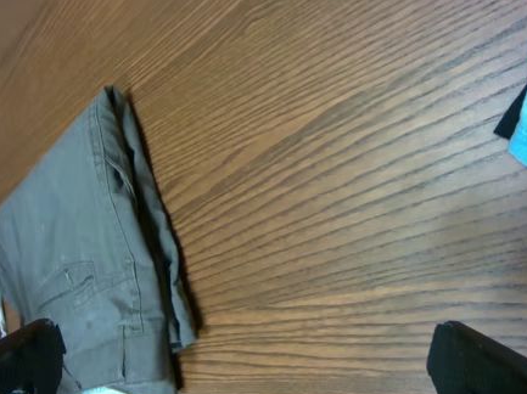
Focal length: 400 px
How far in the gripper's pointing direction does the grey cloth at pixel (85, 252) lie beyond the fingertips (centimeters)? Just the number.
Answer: 27.7
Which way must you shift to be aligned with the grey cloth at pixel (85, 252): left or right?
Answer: left
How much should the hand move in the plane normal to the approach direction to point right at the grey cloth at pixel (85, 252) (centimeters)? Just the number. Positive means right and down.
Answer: (-16.9, 15.3)
